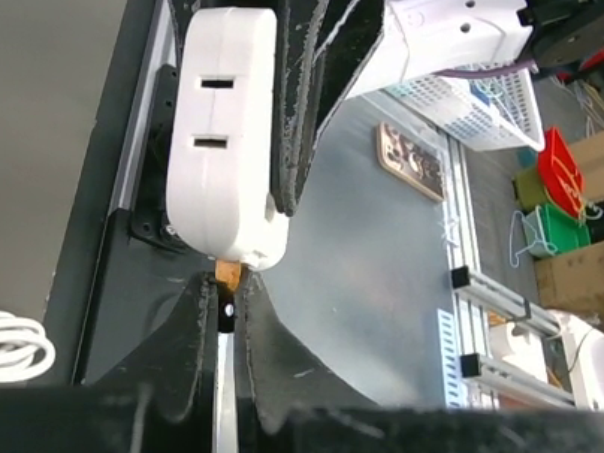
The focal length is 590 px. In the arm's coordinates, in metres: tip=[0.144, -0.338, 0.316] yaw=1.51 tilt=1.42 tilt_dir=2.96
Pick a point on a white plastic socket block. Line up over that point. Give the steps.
White plastic socket block: pixel (220, 204)
Where the gripper would land: (226, 286)
Gap right in the picture: about -0.024 m
Gap up in the picture: about 0.003 m
Picture right, in the arm's axes = (cos(yaw), sin(yaw)) = (cos(1.51), sin(1.51)) = (0.061, 0.998)
Picture up, in the arm's axes = (-sin(yaw), cos(yaw)) = (-0.998, 0.061)
Move = gap right * picture right + gap up * picture up = -0.024 * (0.061, 0.998) + 0.003 * (-0.998, 0.061) = (-0.004, -0.024) m
Target = tip + move = (0.144, -0.338) + (-0.004, -0.024) = (0.140, -0.362) m
Distance to move = sqrt((-0.004)^2 + (-0.024)^2) = 0.024 m
Lined up to begin with (within 0.02 m)? 0.024 >= 0.02, so no
